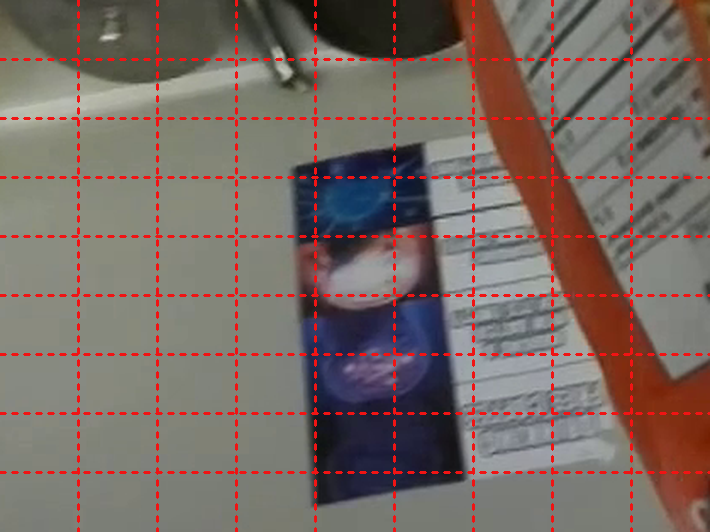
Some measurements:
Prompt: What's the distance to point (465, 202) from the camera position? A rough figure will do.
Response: Roughly 593 mm.

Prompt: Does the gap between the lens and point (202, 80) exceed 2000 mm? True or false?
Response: False.

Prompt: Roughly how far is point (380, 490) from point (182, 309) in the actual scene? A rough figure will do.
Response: Roughly 143 mm.

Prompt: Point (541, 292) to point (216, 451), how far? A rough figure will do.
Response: Roughly 159 mm.

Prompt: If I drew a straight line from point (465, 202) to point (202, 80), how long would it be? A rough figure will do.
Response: Roughly 171 mm.

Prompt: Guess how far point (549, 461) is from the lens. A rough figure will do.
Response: Roughly 505 mm.

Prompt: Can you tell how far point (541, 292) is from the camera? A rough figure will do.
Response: Roughly 552 mm.

